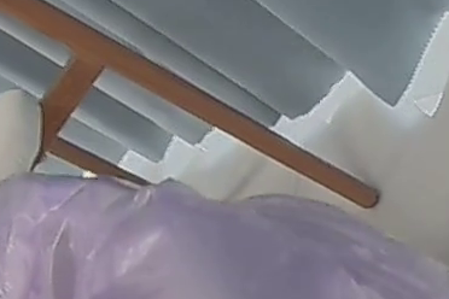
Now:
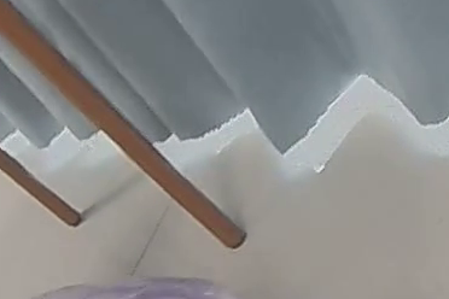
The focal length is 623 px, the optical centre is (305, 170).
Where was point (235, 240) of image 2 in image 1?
[371, 200]
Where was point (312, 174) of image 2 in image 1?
[426, 118]
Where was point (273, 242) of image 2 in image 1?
[406, 194]
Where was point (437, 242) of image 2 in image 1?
out of view
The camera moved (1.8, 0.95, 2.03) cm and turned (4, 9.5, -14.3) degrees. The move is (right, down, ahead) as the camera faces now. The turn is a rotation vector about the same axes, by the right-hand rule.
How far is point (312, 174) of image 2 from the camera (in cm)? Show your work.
Same point in image 1: (426, 118)
Lens distortion: small
With the camera's turn undone = (426, 118) rotated by (-4, -9.5, 14.3) degrees = (326, 180)
Parallax in x = 326 − 312 = 14 px
Pixels from centre = 326 − 305 = 21 px
Depth = (focal length × move right − pixels from centre × move ahead) ÷ parallax = (623 × 1.8 − 21 × 2.03) ÷ 14 = (1121.4 − 42.63) ÷ 14 = 1078.77 ÷ 14 = 77.1 cm
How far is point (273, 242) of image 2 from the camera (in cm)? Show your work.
Same point in image 1: (406, 194)
Lens distortion: small
With the camera's turn undone = (406, 194) rotated by (-4, -9.5, 14.3) degrees = (289, 248)
Parallax in x = 289 − 273 = 16 px
Pixels from centre = 289 − 305 = -16 px
Depth = (focal length × move right − pixels from centre × move ahead) ÷ parallax = (623 × 1.8 − (-16) × 2.03) ÷ 16 = (1121.4 − (-32.48)) ÷ 16 = 1153.88 ÷ 16 = 72.1 cm
